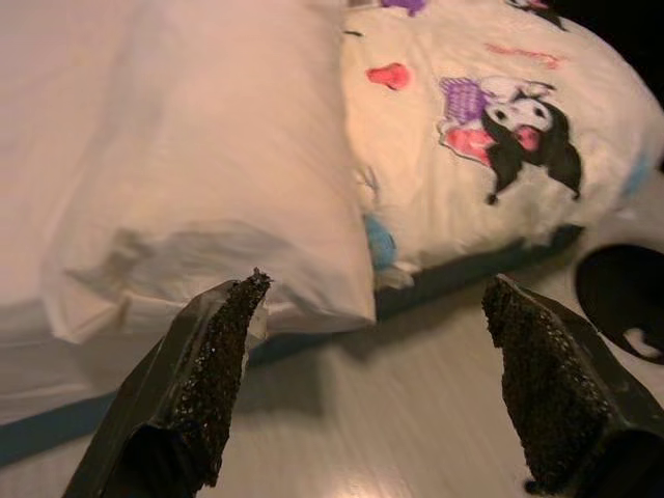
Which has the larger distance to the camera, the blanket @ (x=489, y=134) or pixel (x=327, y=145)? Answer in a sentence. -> Checking the blanket @ (x=489, y=134) against pixel (x=327, y=145), the farther from the camera turns out to be the blanket @ (x=489, y=134).
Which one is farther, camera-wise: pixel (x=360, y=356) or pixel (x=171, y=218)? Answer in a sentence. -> Between pixel (x=171, y=218) and pixel (x=360, y=356), the one that lies farther from the camera is pixel (x=360, y=356).
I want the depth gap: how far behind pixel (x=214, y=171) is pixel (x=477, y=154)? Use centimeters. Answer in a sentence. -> Behind pixel (x=214, y=171), at a greater camera distance, sits pixel (x=477, y=154), by 17.1 cm.
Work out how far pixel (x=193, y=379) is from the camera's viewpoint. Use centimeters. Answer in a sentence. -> From where the picture was taken, pixel (x=193, y=379) is about 7.5 cm away.
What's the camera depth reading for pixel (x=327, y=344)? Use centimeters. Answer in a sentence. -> Pixel (x=327, y=344) appears at a camera distance of 91.6 cm.
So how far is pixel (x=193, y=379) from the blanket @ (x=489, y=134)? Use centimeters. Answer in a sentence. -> Going straight from pixel (x=193, y=379) to the blanket @ (x=489, y=134) covers 64.3 cm.
